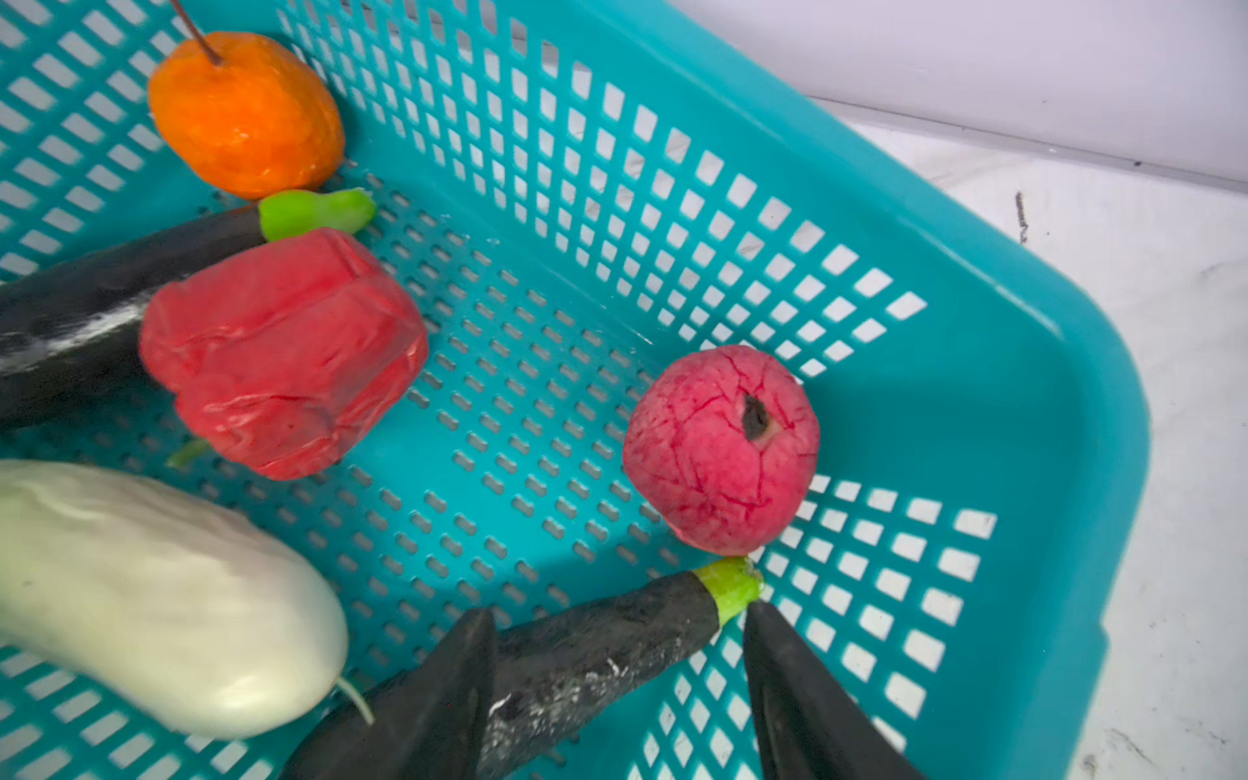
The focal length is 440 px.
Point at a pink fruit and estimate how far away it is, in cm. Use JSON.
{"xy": [721, 442], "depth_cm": 13.1}
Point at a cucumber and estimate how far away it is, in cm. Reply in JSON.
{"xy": [582, 656], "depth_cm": 14.5}
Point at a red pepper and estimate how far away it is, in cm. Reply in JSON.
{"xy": [283, 345], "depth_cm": 13.0}
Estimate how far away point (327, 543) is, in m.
0.173
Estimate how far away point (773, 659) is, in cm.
8.0
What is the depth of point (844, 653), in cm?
12.0
